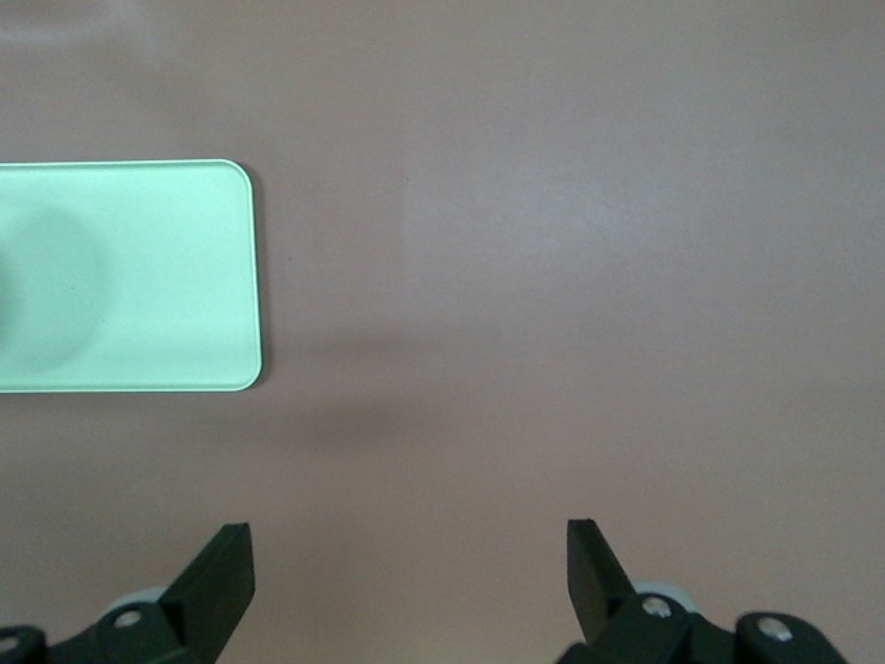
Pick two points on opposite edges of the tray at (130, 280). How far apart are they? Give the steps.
Actual span ≈ 26.8 cm
Edges: (130, 162), (130, 390)
Span in the image = 390 - 162 = 228 px
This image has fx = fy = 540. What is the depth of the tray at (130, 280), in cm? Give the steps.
Depth = focal length × actual span / span in the image = 540 × 26.8 / 228 = 63.5 cm
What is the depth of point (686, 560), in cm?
65.7
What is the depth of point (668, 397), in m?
0.630
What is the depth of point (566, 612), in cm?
67.2
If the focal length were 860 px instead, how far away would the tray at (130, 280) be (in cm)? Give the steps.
Depth = focal length × actual span / span in the image = 860 × 26.8 / 228 = 101.1 cm
